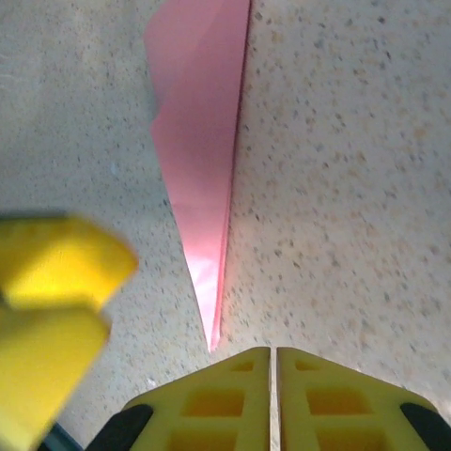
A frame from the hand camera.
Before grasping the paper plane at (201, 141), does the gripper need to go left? Yep
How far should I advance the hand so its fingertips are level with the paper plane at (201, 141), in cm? That'd be 14.3 cm.
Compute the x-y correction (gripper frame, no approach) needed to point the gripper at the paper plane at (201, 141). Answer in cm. Move 4.0 cm left and 2.4 cm up.
